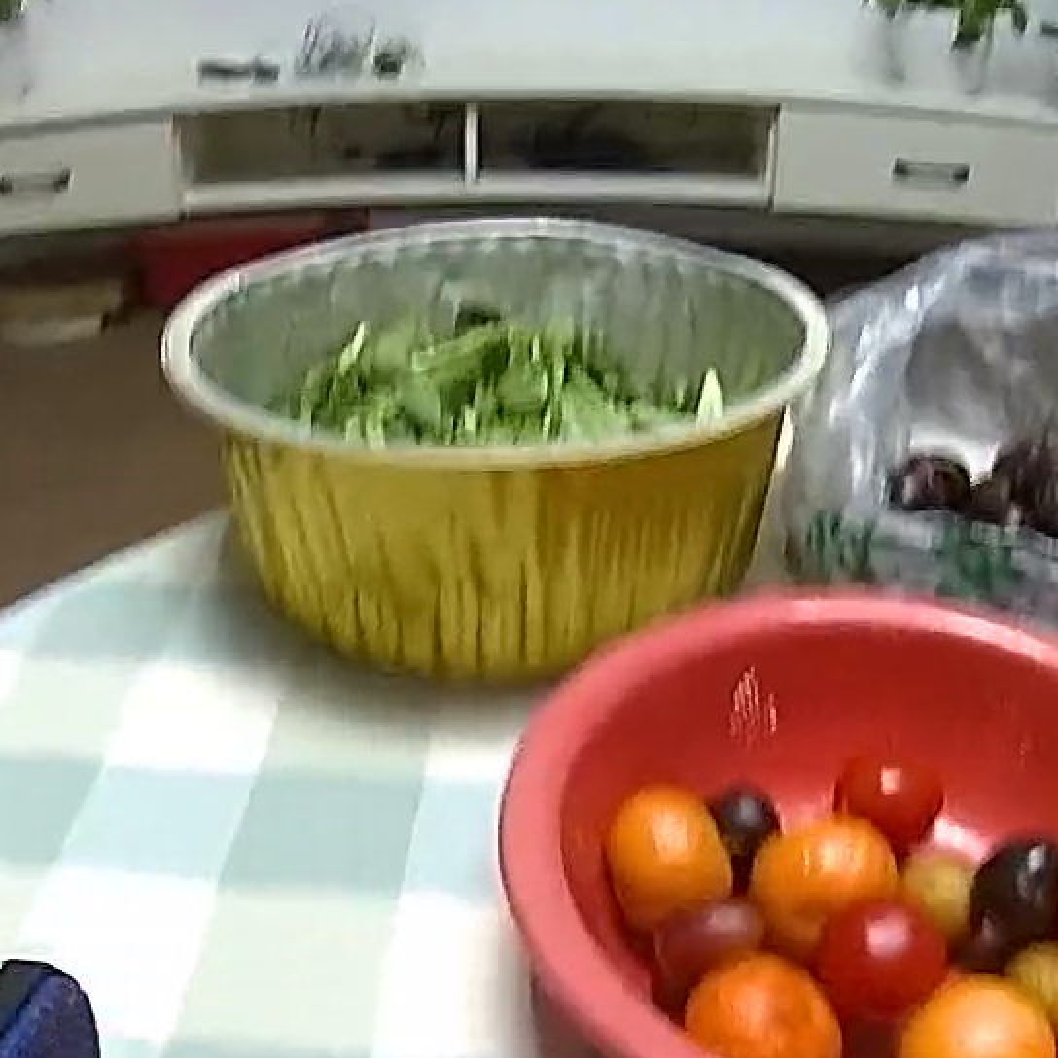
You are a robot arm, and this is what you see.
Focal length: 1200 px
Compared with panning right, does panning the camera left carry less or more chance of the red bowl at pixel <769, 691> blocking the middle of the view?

Less

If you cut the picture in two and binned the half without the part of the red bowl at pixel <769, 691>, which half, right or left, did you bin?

Left

